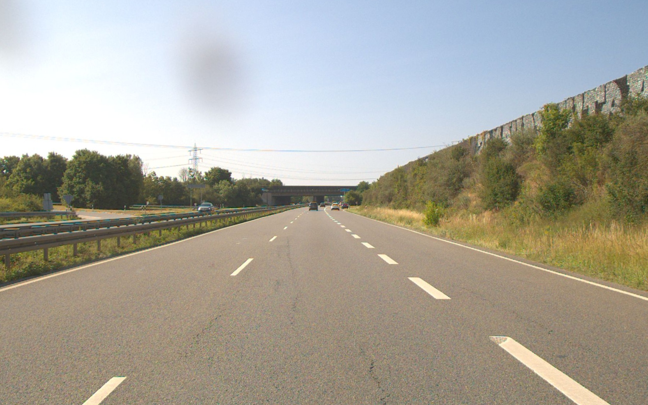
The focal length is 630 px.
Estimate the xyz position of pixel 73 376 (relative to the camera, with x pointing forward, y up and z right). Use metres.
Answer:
(5.64, -1.48, -2.23)

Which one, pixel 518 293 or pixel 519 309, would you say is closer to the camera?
pixel 519 309

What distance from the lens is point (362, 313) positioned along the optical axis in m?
8.80

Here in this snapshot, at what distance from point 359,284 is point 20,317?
235 inches

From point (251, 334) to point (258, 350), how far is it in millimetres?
902

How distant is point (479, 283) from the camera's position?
12.3 meters

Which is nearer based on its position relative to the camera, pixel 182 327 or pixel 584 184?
pixel 182 327

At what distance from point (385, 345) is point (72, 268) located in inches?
420

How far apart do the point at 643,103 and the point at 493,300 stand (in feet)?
63.0

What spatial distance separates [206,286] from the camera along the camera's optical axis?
11.7 m

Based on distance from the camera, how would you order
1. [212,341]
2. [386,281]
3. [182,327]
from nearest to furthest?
1. [212,341]
2. [182,327]
3. [386,281]

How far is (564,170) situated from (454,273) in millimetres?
15332

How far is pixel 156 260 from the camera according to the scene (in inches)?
672

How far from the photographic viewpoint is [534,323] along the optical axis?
8094mm

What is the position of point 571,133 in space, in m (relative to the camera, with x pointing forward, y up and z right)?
(30.11, 3.17, 11.85)

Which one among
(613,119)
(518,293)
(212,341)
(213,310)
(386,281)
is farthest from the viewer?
(613,119)

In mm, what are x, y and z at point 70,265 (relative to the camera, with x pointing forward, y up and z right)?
(15801, -1499, -6347)

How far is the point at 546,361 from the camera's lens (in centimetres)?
611

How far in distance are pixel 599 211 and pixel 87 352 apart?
20078 mm

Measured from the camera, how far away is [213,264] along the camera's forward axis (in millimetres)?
16020

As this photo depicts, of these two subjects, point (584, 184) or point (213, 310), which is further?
point (584, 184)

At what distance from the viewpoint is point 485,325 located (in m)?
7.99

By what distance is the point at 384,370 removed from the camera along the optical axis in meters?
5.85
